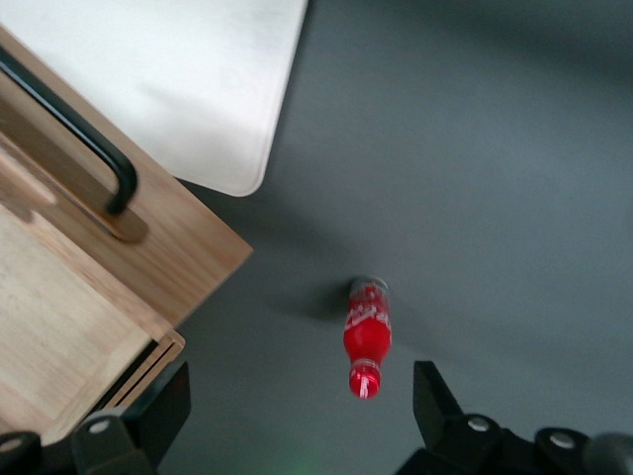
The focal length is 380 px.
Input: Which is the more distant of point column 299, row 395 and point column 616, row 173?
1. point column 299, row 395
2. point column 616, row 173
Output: 1.
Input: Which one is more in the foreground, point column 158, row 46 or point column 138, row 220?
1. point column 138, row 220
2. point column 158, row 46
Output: 1.
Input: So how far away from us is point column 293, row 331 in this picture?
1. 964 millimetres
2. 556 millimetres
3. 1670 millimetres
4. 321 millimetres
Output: 2.
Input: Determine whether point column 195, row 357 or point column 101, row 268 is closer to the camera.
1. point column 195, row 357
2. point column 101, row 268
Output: 2.
